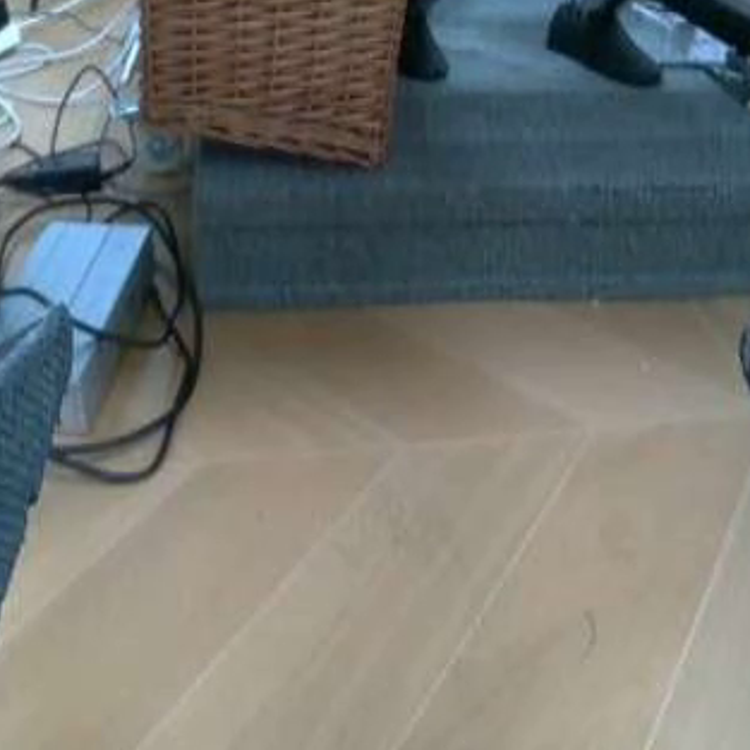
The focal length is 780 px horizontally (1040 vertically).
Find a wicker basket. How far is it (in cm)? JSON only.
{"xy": [269, 29], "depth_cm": 86.5}
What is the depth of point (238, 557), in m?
0.671
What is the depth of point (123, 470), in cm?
74.2
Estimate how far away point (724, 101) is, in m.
1.117
